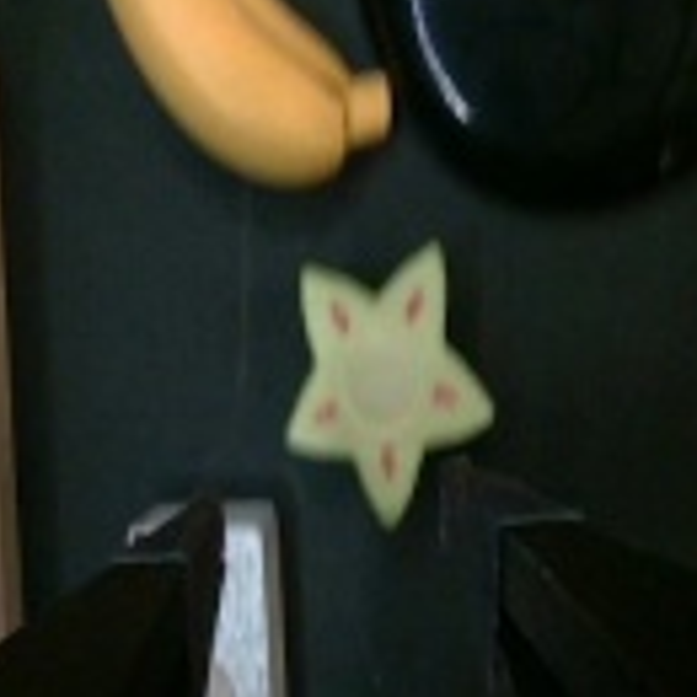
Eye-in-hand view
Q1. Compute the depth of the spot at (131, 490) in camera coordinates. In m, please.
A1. 0.246 meters

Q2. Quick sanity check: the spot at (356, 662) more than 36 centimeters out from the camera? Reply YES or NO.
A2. NO

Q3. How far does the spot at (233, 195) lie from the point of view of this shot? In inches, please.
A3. 9.3 inches

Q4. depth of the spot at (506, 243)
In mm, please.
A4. 227 millimeters

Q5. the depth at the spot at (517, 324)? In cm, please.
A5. 22.9 centimeters

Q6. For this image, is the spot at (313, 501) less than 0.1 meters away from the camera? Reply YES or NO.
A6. NO

